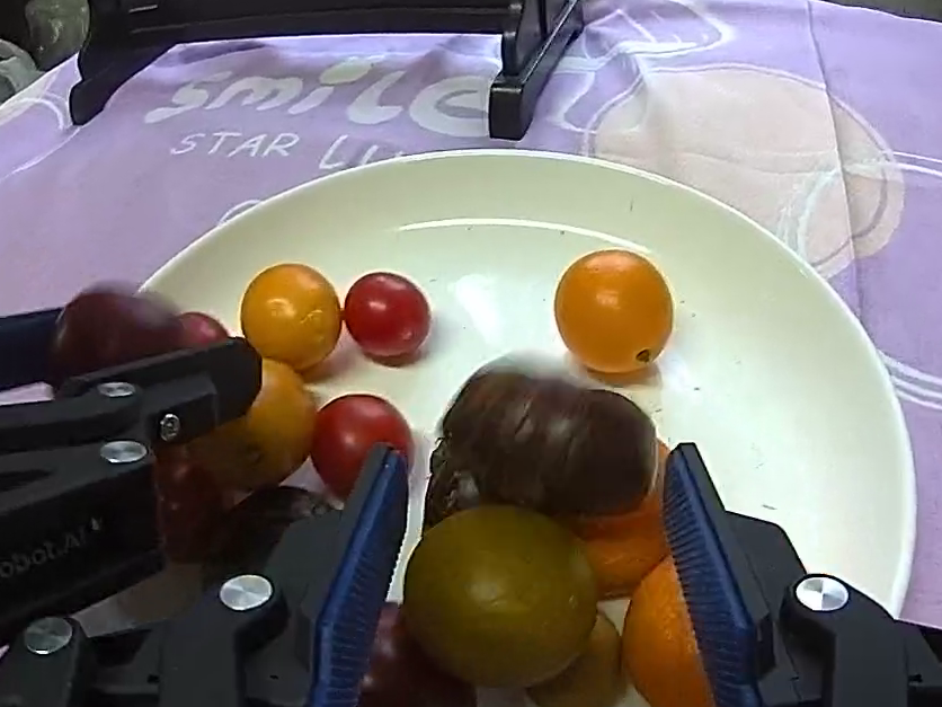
Q1. If the wrinkled dark brown fruit seen at column 542, row 441 were moved to exactly where the tomato seen at column 385, row 308 is, would it look bigger in the photo?
A1. no

Q2. If they were matching objects, which would take up fewer pixels in this wrist-camera shot, the wrinkled dark brown fruit seen at column 542, row 441 or the tomato seen at column 385, row 308?
A2. the tomato

Q3. Project the centers of the tomato seen at column 385, row 308 and the wrinkled dark brown fruit seen at column 542, row 441 onto the image's horizontal axis. Which end of the resulting interval, right or left, comes from the tomato seen at column 385, row 308?
A3. left

Q4. Starting above the tomato seen at column 385, row 308, does the gripper need to move right in the image to reach the wrinkled dark brown fruit seen at column 542, row 441?
A4. yes

